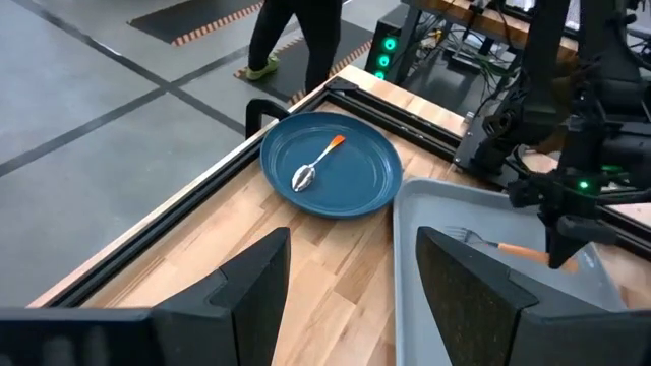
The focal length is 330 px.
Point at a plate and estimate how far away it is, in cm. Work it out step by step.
Pixel: (353, 187)
Opposite edges: (261, 165), (401, 165)
Size in pixels = 401 - 261 = 140 px
Real size ~ 24.6 cm
Depth = focal length * real size / size in pixels = 330 * 24.6 / 140 = 58.0 cm
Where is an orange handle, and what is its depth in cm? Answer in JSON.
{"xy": [523, 252], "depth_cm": 51.8}
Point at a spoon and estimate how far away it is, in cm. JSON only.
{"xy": [306, 173], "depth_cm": 57.4}
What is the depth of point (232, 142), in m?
1.89
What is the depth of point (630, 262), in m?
0.58
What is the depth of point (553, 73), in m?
0.53
